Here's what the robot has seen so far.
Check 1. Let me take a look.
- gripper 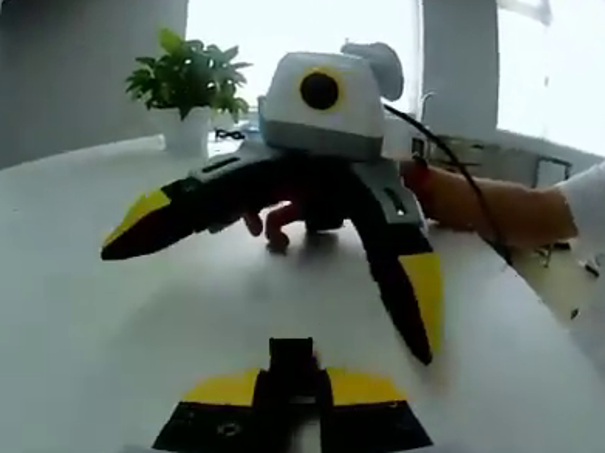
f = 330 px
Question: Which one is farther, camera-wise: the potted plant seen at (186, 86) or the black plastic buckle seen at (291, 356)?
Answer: The potted plant.

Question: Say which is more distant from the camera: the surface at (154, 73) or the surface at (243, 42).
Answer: The surface at (243, 42).

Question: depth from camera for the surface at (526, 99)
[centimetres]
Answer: 204.3 cm.

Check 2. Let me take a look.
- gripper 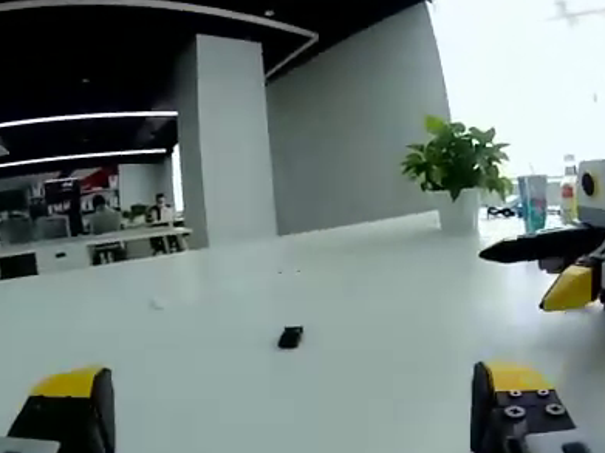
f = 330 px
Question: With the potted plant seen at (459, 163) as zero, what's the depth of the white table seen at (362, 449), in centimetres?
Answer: -72.8 cm.

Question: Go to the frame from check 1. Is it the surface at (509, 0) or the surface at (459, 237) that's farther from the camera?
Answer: The surface at (509, 0).

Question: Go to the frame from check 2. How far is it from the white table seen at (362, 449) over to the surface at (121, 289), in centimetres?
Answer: 55.8 cm.

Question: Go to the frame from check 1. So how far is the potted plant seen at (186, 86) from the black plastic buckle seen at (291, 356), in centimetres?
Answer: 82.9 cm.

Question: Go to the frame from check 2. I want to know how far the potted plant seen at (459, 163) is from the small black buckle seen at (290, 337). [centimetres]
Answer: 79.9 cm.

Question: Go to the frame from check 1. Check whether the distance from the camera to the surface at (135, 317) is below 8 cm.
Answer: Nope.

